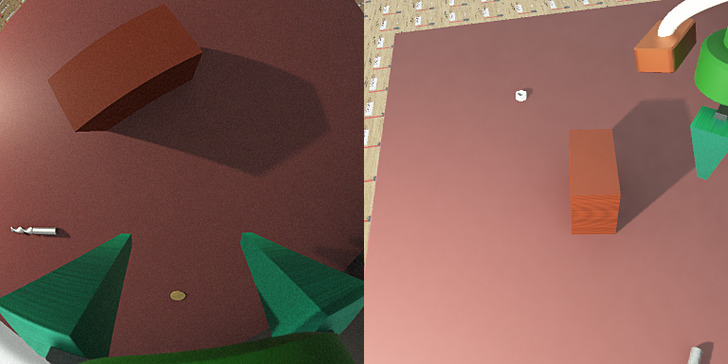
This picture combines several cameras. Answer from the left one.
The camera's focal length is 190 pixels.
What's the distance to the coin at (177, 295) from the camera position?
[A] 42.0 centimetres
[B] 72.4 centimetres
[C] 24.4 centimetres
Answer: [C]
How far is the coin at (177, 295) from the block at (126, 71)?
[A] 28.4 centimetres
[B] 43.4 centimetres
Answer: [A]
Camera-to-block at (126, 71) range?
[A] 10.4 centimetres
[B] 5.8 centimetres
Answer: [A]
what is distance of the surface at (19, 168) to the camera
[A] 18.3 centimetres
[B] 36.1 centimetres
Answer: [A]
Length of the straight line joining the surface at (199, 253) and the surface at (34, 155)?
[A] 51.0 centimetres
[B] 12.0 centimetres
[C] 5.8 centimetres
[D] 24.8 centimetres
Answer: [D]
